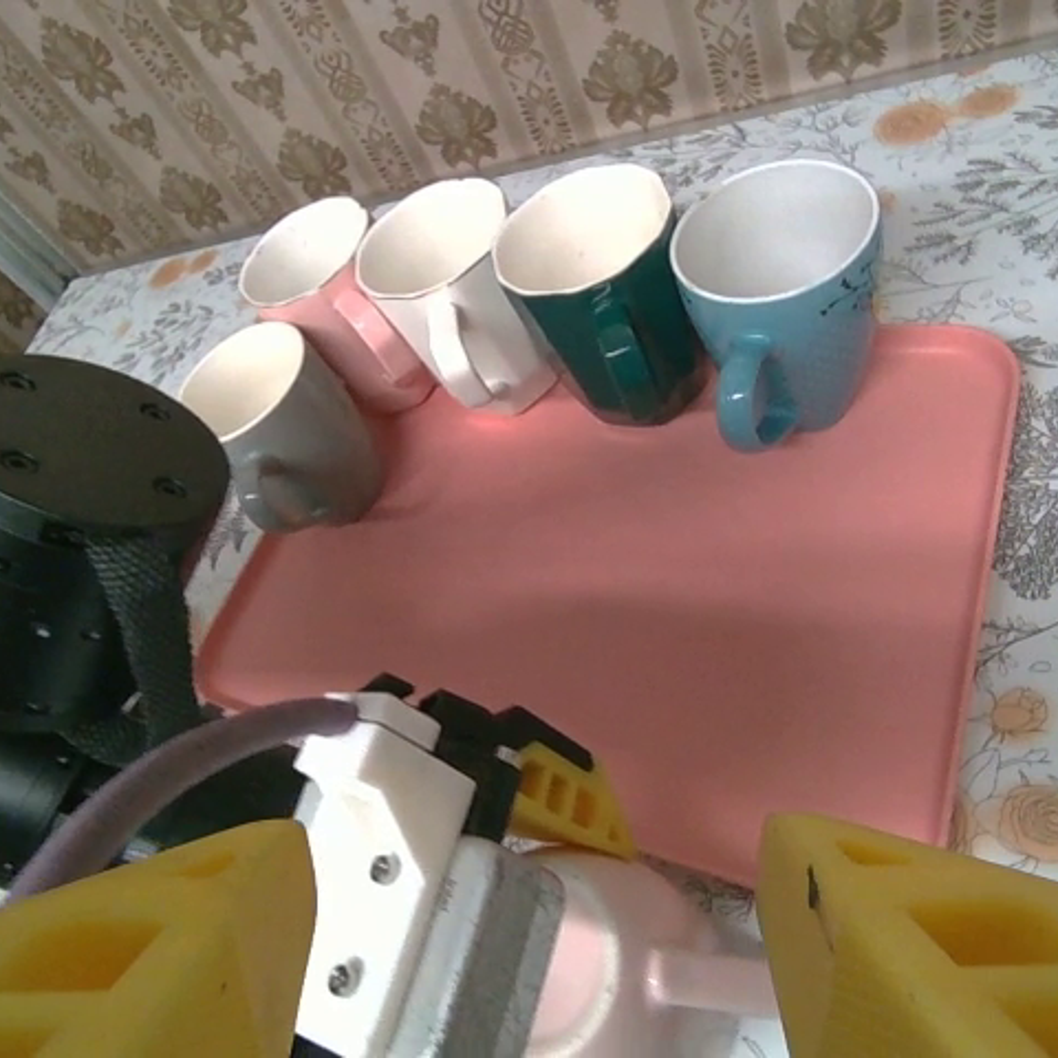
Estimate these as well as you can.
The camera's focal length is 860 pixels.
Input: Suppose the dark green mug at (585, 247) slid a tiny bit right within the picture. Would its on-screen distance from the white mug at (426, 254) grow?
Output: Yes.
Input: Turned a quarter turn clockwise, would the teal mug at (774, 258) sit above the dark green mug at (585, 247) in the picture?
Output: No.
